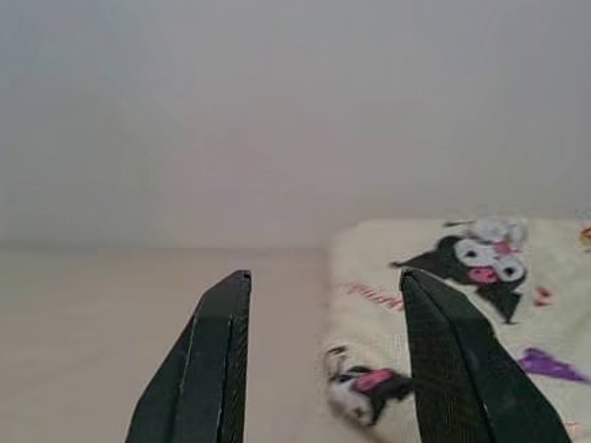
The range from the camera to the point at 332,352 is 724mm.
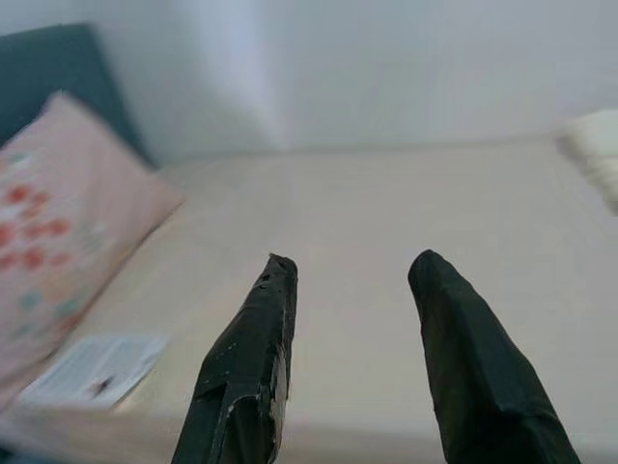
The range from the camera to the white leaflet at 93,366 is 689mm.
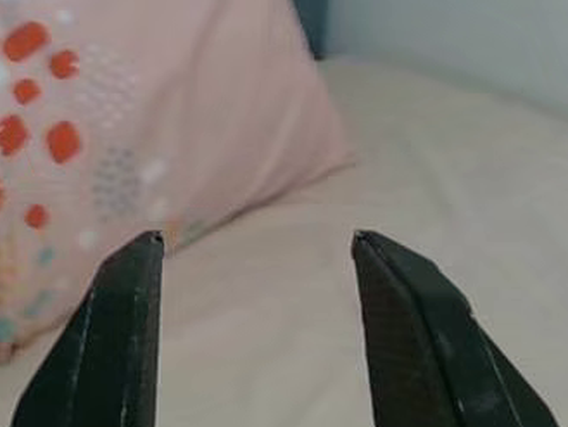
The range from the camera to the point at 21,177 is 523mm.
